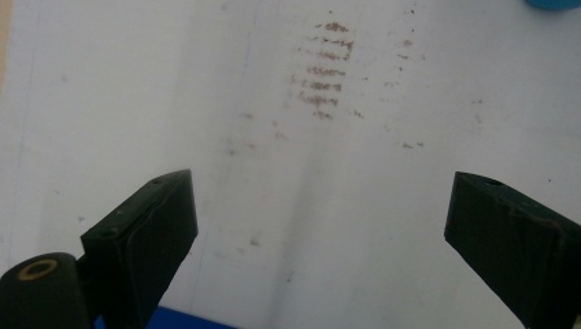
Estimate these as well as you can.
The z-distance from the camera to point (167, 65) is 23.9 cm.
The distance between the camera and point (215, 137) comes out to 24.1 cm.
Point (491, 77) sits 21.7 cm from the camera.
From where the picture was taken, point (203, 174) is about 24.5 cm away.
Measured point to point, point (203, 174) and point (419, 15) are 20.6 cm apart.
Point (167, 65) lies at a distance from point (215, 137) of about 7.0 cm.
The distance separating point (491, 77) and point (439, 211) is roughly 10.7 cm.
